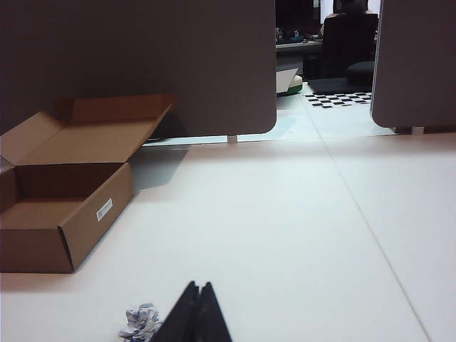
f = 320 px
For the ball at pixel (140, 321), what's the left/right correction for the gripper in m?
0.076 m left
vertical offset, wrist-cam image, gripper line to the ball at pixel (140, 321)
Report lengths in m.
0.188 m down
